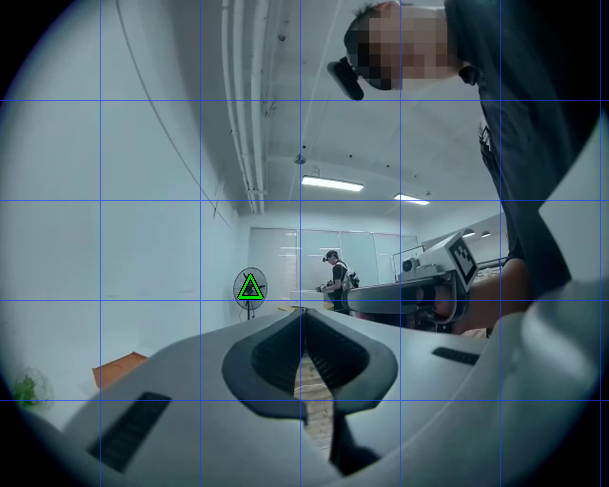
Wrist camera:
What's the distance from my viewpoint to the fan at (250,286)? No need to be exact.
8 feet.
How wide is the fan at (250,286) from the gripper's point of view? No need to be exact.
2 feet.
